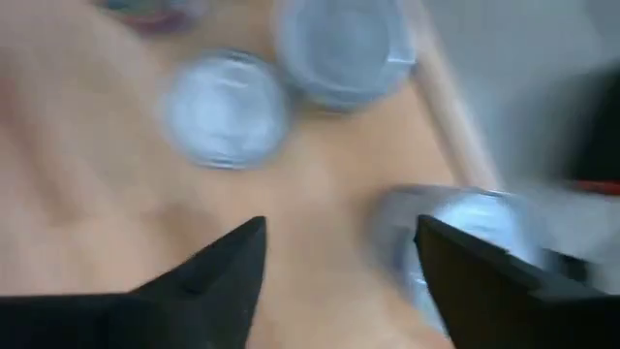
- the spot at (484, 210) range from camera: 17.3 cm
- the spot at (508, 331) depth estimate: 6.3 cm
- closer: the spot at (109, 37) or the spot at (247, 63): the spot at (247, 63)
